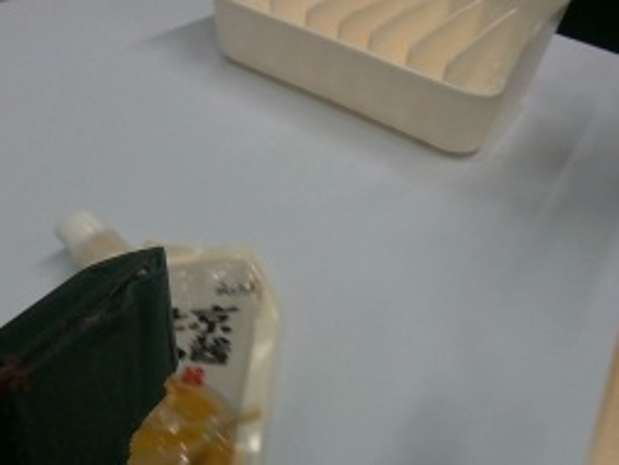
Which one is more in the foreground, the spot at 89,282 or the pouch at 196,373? The spot at 89,282
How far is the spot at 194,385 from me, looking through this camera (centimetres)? 19 cm
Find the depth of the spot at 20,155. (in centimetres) 31 cm
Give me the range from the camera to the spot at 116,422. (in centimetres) 7 cm
